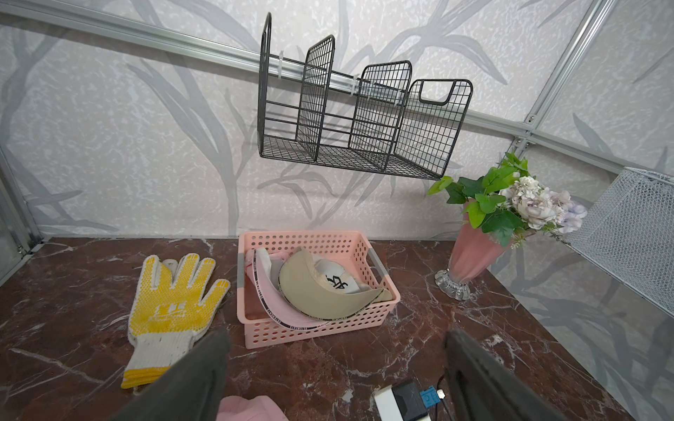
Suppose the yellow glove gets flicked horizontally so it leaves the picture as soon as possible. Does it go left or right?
left

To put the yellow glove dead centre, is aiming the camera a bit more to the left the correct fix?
yes

